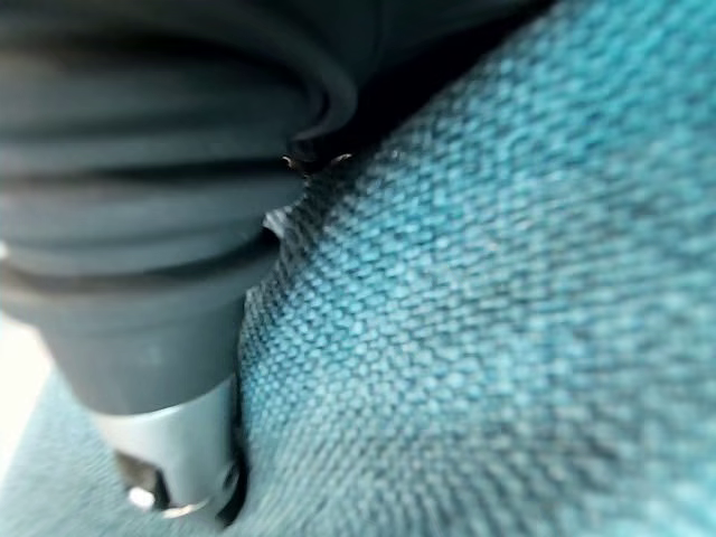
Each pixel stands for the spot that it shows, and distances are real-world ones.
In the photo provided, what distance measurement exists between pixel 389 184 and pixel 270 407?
0.056 m

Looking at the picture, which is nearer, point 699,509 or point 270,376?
point 699,509

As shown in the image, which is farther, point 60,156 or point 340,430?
point 340,430

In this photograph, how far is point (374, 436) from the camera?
0.065 metres

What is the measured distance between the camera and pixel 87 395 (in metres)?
0.063

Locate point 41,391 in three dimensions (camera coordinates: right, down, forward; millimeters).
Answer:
(-117, 41, 128)

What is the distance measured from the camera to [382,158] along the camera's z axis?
0.224ft

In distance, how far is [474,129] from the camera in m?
0.057

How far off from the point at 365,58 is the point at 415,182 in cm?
2.3

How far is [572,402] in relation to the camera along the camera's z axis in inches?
1.82

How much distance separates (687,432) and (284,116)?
63mm

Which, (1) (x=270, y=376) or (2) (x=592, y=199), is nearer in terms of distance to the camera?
(2) (x=592, y=199)

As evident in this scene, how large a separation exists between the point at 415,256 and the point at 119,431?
6.8 cm

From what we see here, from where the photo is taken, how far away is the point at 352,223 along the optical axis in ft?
0.238

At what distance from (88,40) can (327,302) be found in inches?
2.11

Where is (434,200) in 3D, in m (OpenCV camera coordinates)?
(0.016, -0.015, 0.063)

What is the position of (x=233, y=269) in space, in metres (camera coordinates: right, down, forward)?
(-0.019, -0.002, 0.057)

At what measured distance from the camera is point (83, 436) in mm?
118

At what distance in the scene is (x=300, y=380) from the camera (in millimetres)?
75

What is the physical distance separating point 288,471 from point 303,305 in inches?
1.47

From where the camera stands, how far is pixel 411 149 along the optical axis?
0.211 feet
